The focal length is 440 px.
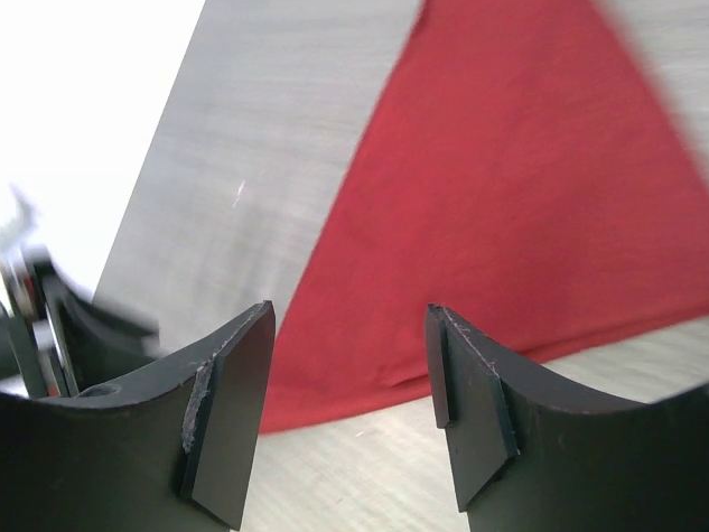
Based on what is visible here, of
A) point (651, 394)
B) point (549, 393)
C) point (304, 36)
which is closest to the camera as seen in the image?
point (549, 393)

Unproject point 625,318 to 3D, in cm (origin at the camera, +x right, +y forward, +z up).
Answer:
(16.6, 26.5, -3.2)

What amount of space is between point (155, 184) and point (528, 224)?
1.702ft

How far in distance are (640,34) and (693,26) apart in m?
0.029

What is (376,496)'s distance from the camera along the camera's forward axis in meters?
0.338

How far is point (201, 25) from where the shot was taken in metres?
0.641

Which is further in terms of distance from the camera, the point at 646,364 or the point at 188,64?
the point at 188,64

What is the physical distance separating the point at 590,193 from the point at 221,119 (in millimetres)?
448

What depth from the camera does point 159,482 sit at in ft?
0.220

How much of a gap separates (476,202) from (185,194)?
395mm

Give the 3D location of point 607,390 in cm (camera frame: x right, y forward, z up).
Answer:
(15.6, 26.6, -7.7)

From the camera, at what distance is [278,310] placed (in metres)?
0.437

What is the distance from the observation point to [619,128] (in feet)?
0.951

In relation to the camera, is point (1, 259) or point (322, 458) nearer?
point (1, 259)

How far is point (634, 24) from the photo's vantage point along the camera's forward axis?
0.979 feet

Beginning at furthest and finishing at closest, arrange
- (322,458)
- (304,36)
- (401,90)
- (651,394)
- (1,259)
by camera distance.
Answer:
(304,36), (401,90), (322,458), (1,259), (651,394)

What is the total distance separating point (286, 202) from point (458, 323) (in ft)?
1.192

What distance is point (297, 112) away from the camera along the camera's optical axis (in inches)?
18.93

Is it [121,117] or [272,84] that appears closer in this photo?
[272,84]

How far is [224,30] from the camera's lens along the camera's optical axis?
601 mm

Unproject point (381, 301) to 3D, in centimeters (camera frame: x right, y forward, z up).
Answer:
(2.3, 36.8, -3.0)

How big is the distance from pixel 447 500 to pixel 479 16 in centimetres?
38.4

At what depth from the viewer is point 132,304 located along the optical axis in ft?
1.934
